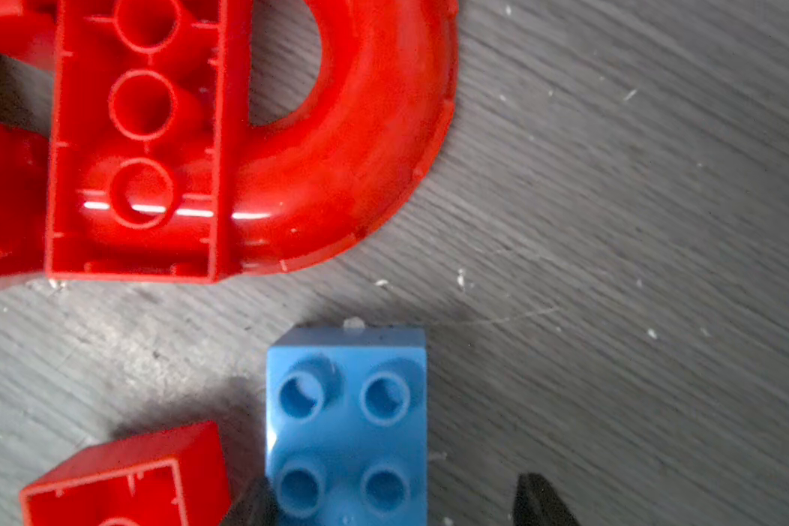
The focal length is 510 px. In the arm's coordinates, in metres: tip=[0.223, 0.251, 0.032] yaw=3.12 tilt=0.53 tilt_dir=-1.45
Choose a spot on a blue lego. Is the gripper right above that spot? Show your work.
Blue lego: pixel (344, 378)
Spot straight below the gripper: (397, 499)
Offset right in the picture: about -0.009 m
Offset up in the picture: about 0.022 m
Picture right, in the arm's axes = (cos(yaw), sin(yaw)) = (cos(3.12), sin(3.12)) = (-1.000, 0.022)
Picture up, in the arm's axes = (-sin(yaw), cos(yaw)) = (-0.022, -1.000)
Move = offset right * picture right + offset up * picture up = -0.009 * (-1.000, 0.022) + 0.022 * (-0.022, -1.000) = (0.009, -0.022) m
Goal = tip + move = (0.223, 0.251) + (0.009, -0.022) = (0.232, 0.229) m
Distance to move = sqrt(0.009^2 + (-0.022)^2) = 0.024 m
Lined up (within 0.02 m)? 0.024 >= 0.02, so no
